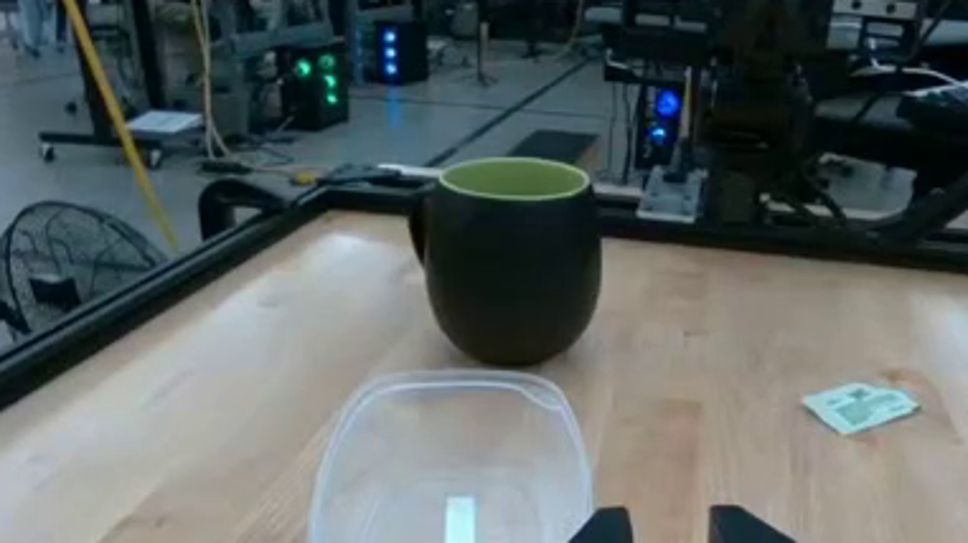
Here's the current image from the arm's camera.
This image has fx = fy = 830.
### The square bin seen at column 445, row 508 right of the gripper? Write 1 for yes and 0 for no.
0

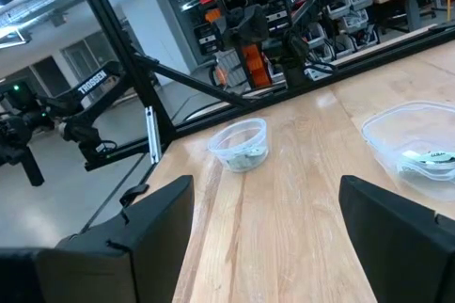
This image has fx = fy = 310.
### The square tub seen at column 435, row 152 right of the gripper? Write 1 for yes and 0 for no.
1

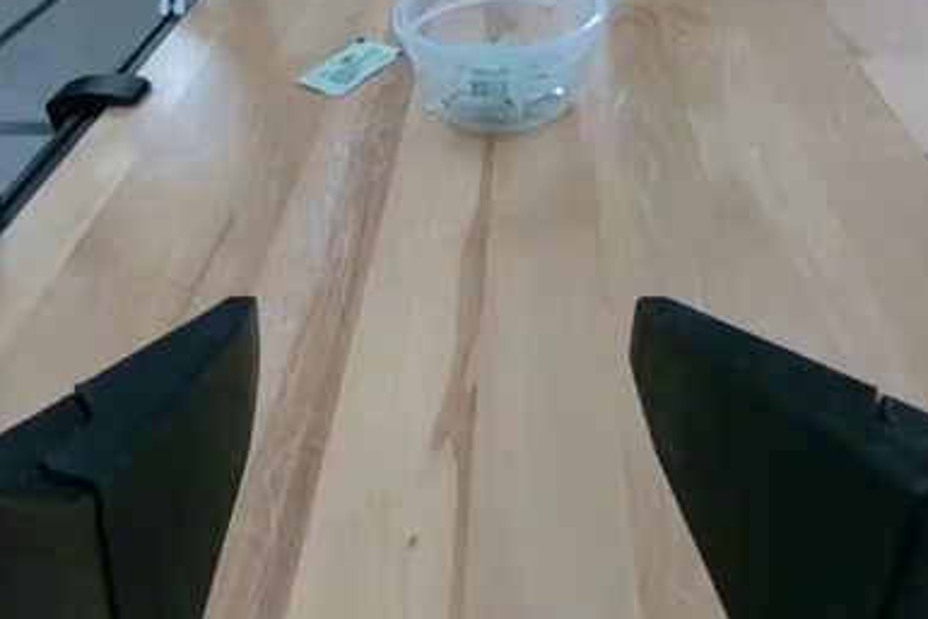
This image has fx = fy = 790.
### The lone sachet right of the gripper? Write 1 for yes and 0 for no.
0

